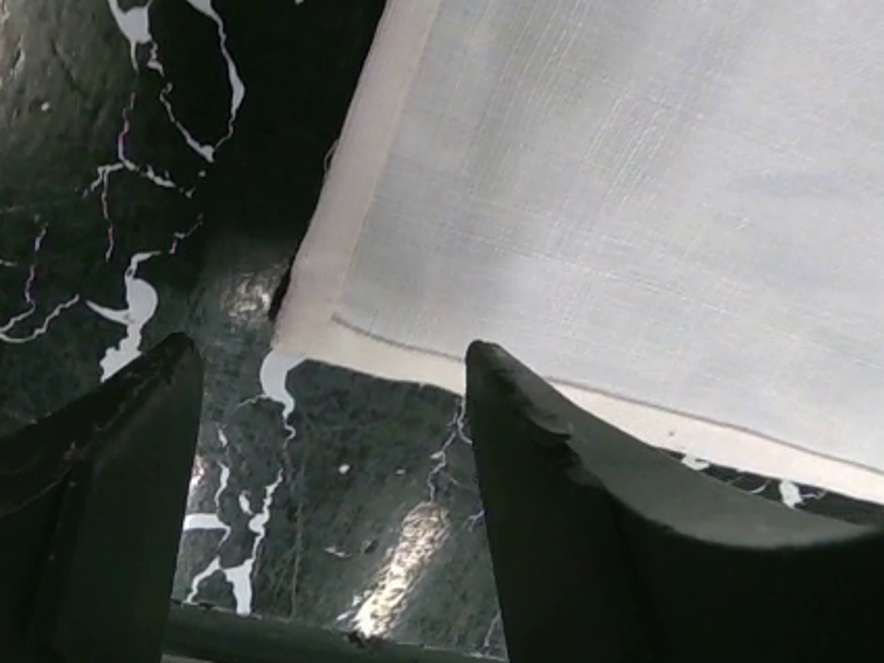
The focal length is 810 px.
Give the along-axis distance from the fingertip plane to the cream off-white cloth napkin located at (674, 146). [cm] 4.1 cm.
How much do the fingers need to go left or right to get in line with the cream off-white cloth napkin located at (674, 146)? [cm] Right 6.7 cm.
